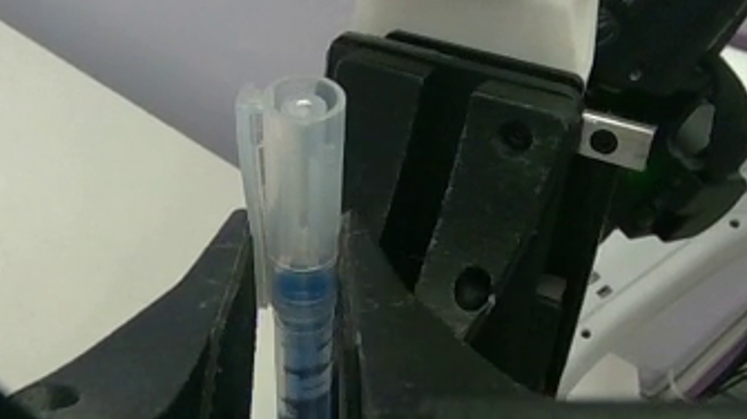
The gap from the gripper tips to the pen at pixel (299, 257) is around 0.7 in.
